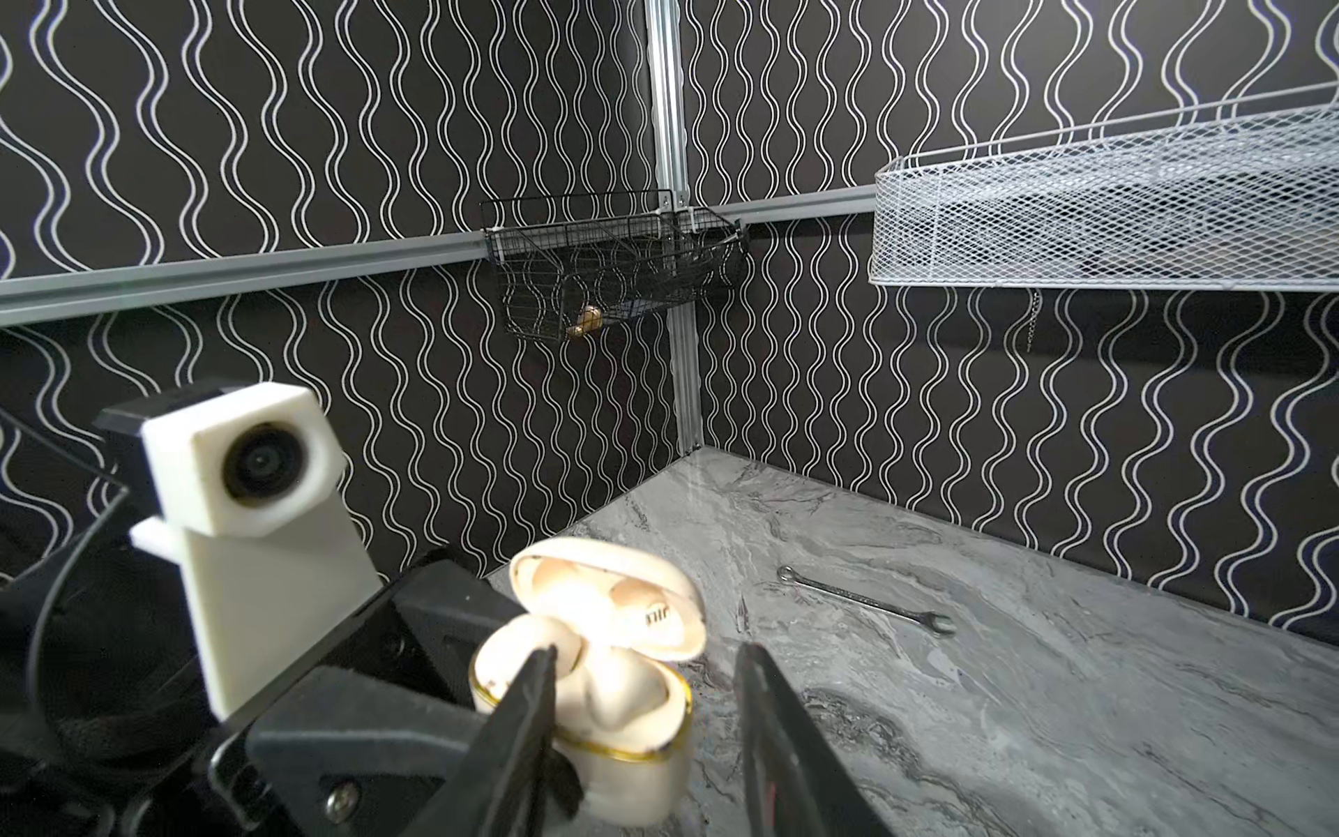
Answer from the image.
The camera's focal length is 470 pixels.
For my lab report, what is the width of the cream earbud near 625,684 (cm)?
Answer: 1.4
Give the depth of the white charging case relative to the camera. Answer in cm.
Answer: 11.3
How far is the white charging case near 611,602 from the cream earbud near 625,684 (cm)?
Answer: 2.0
